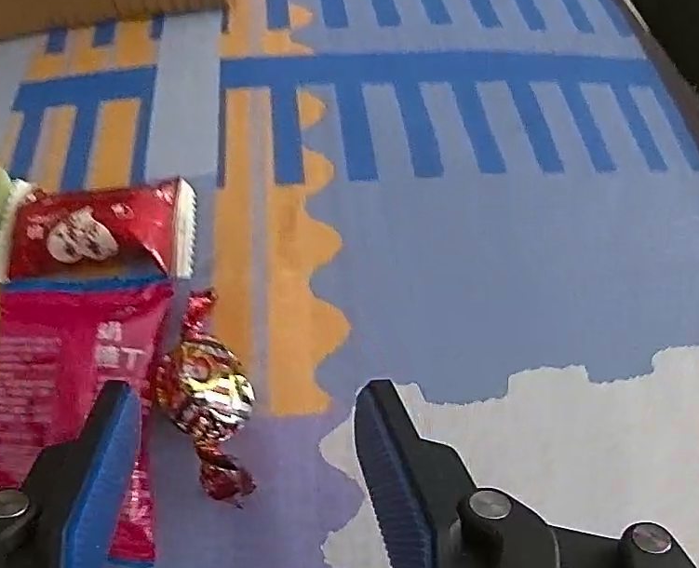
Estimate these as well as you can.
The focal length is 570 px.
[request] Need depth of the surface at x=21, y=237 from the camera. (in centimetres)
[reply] 15 cm
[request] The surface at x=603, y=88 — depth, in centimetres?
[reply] 22 cm
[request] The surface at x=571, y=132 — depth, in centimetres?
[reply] 20 cm
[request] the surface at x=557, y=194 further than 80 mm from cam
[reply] yes
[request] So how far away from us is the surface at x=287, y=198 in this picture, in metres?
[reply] 0.18 m
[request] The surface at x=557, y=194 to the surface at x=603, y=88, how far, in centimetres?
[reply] 7 cm
